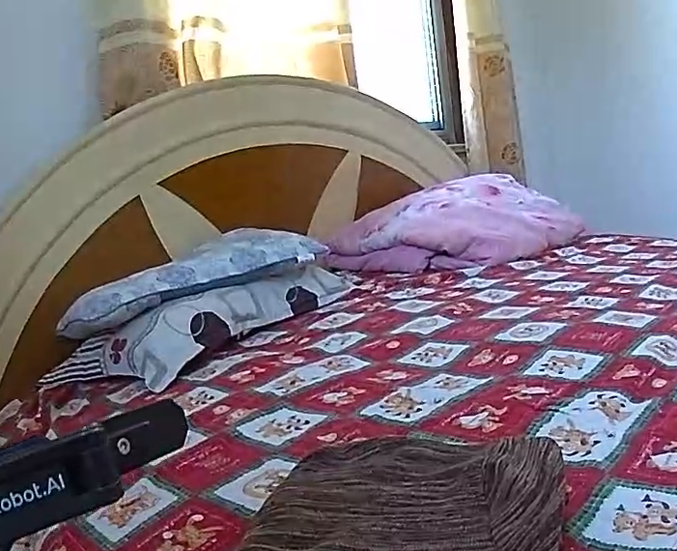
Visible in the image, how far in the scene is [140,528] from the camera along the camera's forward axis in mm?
447

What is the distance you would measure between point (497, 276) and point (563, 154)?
152.9 centimetres

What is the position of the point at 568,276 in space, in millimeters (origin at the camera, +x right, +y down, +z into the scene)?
(447, -6, 1106)

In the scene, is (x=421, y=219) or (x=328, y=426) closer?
(x=328, y=426)

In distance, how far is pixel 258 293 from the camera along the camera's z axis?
1.100 metres

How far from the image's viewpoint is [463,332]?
84.0cm

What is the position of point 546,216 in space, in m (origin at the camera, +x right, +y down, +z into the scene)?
(0.542, -0.171, 1.515)

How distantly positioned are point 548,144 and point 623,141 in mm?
356

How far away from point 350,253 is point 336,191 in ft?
0.708

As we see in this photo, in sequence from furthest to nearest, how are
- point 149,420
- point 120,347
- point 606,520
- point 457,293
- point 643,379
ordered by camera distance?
point 457,293 > point 120,347 > point 643,379 > point 606,520 > point 149,420

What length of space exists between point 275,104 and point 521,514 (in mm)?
1341

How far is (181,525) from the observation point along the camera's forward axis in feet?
1.438

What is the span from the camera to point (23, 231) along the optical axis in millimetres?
1098

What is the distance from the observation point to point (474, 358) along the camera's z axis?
740 millimetres

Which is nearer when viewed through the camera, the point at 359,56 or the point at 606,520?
the point at 606,520

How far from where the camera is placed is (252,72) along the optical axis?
1514mm

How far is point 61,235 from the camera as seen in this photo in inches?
45.34

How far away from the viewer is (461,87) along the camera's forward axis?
2.020 metres

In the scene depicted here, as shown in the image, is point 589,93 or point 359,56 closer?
point 359,56

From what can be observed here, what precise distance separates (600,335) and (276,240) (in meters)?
0.656

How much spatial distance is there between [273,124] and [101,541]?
47.53 inches

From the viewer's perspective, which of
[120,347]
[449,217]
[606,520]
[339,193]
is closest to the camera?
[606,520]

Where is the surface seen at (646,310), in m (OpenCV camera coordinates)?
(0.461, 0.041, 0.811)
